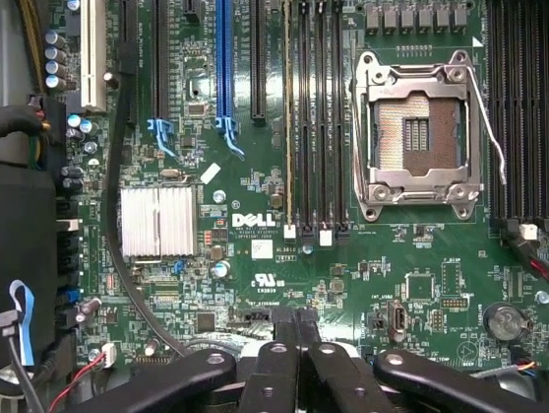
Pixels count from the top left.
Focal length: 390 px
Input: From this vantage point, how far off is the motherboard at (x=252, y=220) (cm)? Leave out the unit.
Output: 24.2
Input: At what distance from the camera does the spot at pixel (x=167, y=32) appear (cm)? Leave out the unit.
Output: 24.3
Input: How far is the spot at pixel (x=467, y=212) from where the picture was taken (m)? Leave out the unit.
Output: 0.236
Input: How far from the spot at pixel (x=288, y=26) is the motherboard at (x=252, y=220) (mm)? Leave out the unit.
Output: 122
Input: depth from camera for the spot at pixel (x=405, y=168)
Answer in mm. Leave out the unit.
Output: 235
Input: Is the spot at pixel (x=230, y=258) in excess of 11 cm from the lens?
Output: Yes.
